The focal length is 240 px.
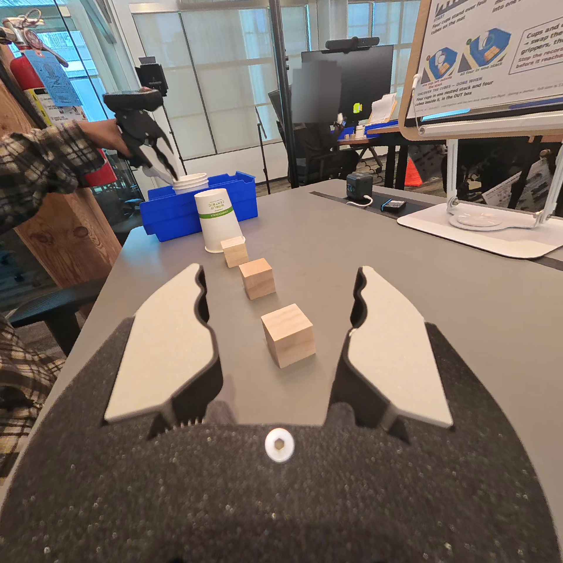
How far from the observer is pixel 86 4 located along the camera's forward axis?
2617mm

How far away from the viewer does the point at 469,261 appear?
1.082 ft

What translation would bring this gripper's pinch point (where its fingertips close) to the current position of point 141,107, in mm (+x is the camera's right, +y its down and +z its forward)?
(-258, -313, 293)

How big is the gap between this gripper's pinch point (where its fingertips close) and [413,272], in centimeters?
25.7

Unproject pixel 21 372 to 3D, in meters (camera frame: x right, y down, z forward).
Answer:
(-0.359, 0.126, 0.327)

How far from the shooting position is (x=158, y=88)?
2.766 m

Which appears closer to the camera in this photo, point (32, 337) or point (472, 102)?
point (472, 102)

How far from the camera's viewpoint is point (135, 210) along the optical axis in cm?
251.7

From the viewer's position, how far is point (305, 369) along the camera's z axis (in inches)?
8.73

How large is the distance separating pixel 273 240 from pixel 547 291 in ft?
1.319

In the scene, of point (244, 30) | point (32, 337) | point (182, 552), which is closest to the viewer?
point (182, 552)

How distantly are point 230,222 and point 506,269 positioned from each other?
43.9cm

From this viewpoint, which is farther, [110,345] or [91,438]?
[110,345]

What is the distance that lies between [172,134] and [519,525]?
527.0cm

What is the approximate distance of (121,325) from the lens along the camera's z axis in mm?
83

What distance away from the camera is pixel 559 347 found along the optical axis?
7.94 inches

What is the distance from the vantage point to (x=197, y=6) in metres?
3.771

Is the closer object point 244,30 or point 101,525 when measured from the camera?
point 101,525

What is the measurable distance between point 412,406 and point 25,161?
2.259 ft

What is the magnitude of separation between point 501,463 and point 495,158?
245.2 centimetres

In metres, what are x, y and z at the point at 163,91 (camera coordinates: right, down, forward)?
(-1.360, -2.191, 2.730)

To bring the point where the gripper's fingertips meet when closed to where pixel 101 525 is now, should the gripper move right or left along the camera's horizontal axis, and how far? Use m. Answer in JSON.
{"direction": "left", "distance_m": 0.030}

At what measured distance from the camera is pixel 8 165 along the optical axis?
424 mm

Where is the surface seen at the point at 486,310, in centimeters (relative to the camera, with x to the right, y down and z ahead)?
(21.6, 3.0, 24.9)

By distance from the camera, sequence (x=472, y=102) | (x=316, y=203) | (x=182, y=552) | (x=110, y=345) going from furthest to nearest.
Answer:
(x=316, y=203), (x=472, y=102), (x=110, y=345), (x=182, y=552)

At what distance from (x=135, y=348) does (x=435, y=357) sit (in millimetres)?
94

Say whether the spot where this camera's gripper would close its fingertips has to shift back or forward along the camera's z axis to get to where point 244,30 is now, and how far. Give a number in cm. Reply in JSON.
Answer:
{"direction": "forward", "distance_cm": 398.8}
